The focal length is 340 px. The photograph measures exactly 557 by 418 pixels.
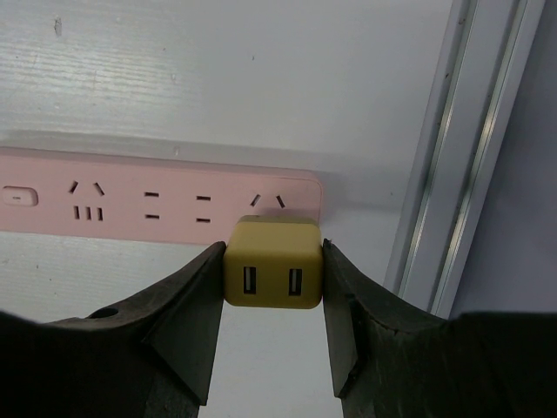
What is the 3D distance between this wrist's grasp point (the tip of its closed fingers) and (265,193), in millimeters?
45

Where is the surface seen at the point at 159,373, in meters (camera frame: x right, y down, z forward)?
(-0.027, 0.035, 0.072)

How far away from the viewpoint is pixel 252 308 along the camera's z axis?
24.0 cm

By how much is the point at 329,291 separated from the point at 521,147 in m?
0.20

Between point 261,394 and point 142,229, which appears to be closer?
point 142,229

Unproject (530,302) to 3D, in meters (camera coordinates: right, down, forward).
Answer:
(0.155, 0.060, 0.214)

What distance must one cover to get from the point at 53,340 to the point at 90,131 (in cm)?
18.8

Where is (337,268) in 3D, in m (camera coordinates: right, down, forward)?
(0.017, 0.020, 0.110)

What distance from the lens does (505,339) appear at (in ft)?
0.10

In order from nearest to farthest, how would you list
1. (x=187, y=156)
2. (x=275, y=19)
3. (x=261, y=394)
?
(x=275, y=19)
(x=187, y=156)
(x=261, y=394)

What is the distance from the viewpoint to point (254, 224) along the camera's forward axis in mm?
155

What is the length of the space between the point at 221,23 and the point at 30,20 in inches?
4.01

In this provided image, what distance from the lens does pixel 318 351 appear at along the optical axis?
25.2 centimetres

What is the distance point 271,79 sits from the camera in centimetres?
19.4

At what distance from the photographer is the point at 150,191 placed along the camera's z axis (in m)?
0.18

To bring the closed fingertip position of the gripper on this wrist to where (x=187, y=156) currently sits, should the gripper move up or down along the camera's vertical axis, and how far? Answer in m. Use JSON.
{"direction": "up", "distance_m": 0.049}

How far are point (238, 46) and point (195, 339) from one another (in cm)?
15.6

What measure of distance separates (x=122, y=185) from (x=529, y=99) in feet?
0.83

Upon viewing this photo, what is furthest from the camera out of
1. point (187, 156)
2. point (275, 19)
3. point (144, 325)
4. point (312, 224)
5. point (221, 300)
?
point (187, 156)

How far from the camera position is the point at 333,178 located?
213mm

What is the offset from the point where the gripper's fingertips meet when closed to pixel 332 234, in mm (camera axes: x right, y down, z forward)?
(36, -1, 75)

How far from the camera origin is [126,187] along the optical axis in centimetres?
18.3

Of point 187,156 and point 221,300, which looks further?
point 187,156

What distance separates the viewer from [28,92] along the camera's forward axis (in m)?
0.19

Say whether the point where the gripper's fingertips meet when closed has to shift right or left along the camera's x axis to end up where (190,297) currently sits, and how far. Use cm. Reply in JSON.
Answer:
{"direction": "left", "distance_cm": 2.1}

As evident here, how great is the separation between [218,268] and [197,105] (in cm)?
10.9

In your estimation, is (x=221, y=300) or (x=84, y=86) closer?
(x=221, y=300)
